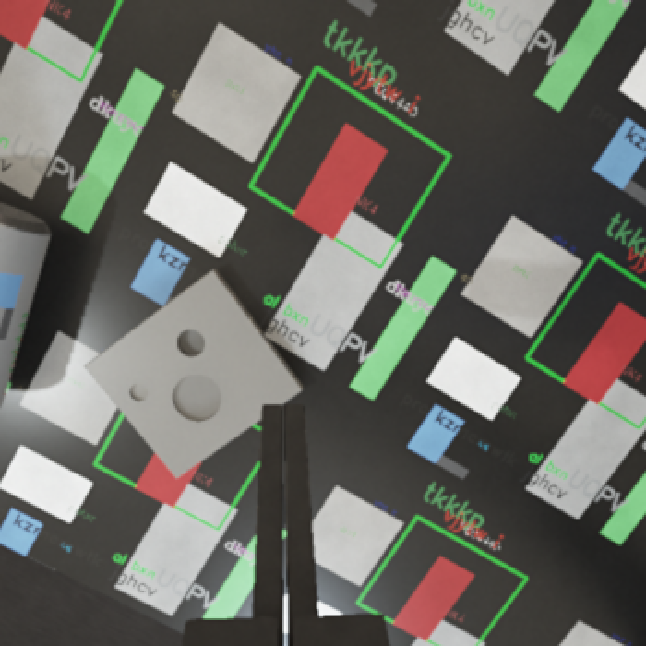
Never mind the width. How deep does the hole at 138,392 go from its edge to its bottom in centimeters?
0.3
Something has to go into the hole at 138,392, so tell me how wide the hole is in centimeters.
1.0
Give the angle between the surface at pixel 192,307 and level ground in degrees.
0
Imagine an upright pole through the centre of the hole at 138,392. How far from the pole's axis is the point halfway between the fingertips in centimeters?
8.9
